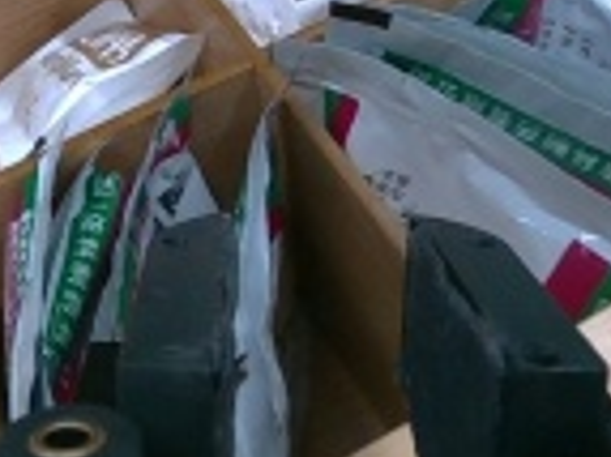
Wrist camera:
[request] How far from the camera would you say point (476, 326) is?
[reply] 80 mm
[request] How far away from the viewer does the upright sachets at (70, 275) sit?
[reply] 134 mm
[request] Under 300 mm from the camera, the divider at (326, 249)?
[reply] Yes
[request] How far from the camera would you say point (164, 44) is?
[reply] 178 mm
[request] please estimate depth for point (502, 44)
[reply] 156 mm
